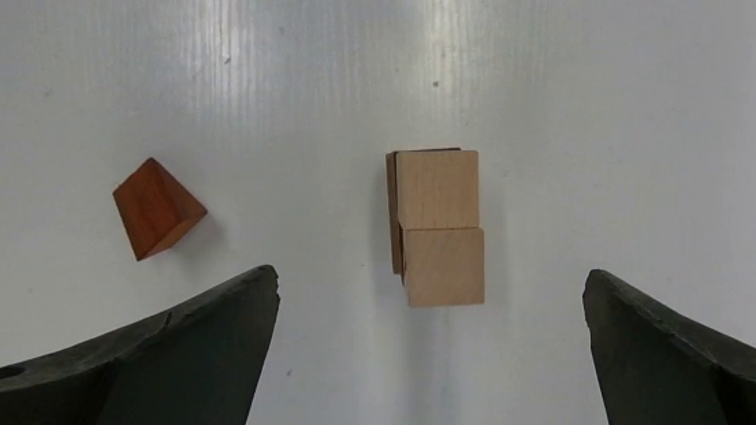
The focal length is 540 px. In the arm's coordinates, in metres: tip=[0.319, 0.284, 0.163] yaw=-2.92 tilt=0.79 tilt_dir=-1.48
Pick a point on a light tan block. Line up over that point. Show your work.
Light tan block: at (444, 268)
Spot straight below the gripper: (417, 249)
Offset right in the image ~ 0.010 m
Offset up in the image ~ -0.008 m
Image right, in the arm's axes = (cos(yaw), sin(yaw)) = (cos(-2.92), sin(-2.92)) = (-0.976, -0.220)
Image up, in the arm's axes = (-sin(yaw), cos(yaw)) = (0.220, -0.976)
Move = offset right * image right + offset up * image up = 0.010 * (-0.976, -0.220) + (-0.008) * (0.220, -0.976) = (-0.012, 0.006) m
Goal = tip + move = (0.319, 0.284) + (-0.012, 0.006) = (0.307, 0.290) m
Length of the move = sqrt((-0.012)**2 + 0.006**2) = 0.013 m
Already lined up (within 0.02 m)? 0.013 < 0.02, so yes
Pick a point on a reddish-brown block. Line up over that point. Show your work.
Reddish-brown block: at (159, 211)
Spot straight below the gripper: (417, 249)
Offset right in the image ~ -0.122 m
Offset up in the image ~ 0.009 m
Image right, in the arm's axes = (cos(yaw), sin(yaw)) = (cos(-2.92), sin(-2.92)) = (-0.976, -0.220)
Image up, in the arm's axes = (-sin(yaw), cos(yaw)) = (0.220, -0.976)
Move = offset right * image right + offset up * image up = -0.122 * (-0.976, -0.220) + 0.009 * (0.220, -0.976) = (0.121, 0.018) m
Goal = tip + move = (0.319, 0.284) + (0.121, 0.018) = (0.440, 0.302) m
Length of the move = sqrt(0.121**2 + 0.018**2) = 0.122 m
Already lined up (within 0.02 m)? 0.122 >= 0.02, so no
